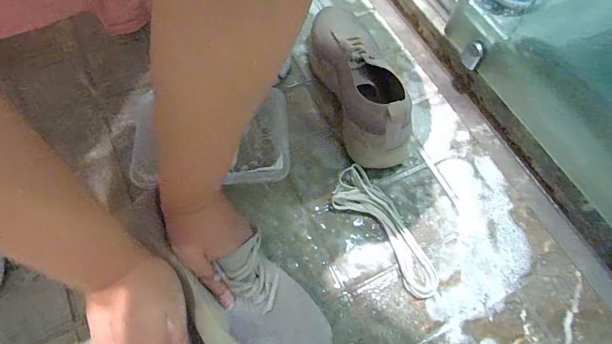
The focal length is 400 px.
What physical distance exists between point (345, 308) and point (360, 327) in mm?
26

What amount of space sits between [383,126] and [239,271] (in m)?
0.227

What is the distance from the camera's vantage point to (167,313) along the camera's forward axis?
13.31 inches

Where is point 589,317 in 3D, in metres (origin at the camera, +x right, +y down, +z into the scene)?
(0.331, 0.169, 0.462)

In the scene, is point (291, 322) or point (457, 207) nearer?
point (291, 322)

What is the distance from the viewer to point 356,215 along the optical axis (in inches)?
19.50

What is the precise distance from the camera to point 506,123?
0.552 m

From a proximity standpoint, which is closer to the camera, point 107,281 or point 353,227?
point 107,281

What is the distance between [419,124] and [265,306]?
32.9cm

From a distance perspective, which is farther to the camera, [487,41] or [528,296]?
[487,41]

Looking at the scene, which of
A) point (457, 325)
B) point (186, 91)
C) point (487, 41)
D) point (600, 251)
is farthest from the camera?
point (487, 41)

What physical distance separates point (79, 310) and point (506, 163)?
56.0 cm

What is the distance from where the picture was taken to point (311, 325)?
0.374m

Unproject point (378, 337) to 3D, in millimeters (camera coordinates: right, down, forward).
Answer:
(80, 184, 438)

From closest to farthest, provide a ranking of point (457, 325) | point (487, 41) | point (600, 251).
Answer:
point (457, 325), point (600, 251), point (487, 41)

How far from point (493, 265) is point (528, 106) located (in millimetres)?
215

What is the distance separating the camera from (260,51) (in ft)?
0.867

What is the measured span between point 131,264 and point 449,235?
0.364 meters

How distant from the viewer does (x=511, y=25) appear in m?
0.508

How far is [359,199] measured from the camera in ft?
1.636

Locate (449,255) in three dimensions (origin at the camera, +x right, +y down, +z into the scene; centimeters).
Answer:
(17.4, 10.1, 48.0)

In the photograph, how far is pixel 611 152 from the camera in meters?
0.446

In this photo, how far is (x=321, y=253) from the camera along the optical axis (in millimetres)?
477
